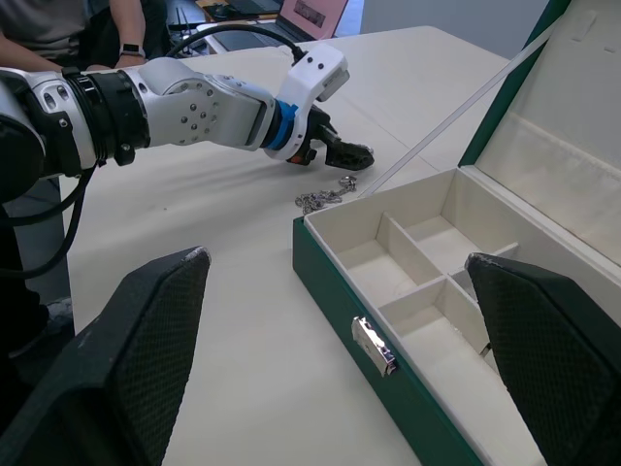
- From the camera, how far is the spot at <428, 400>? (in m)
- 0.197 metres
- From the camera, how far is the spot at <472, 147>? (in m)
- 0.342 metres
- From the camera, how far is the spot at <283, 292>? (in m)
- 0.311 metres
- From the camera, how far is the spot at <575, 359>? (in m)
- 0.063 metres
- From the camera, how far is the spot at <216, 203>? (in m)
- 0.390 metres
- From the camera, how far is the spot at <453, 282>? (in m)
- 0.279 metres
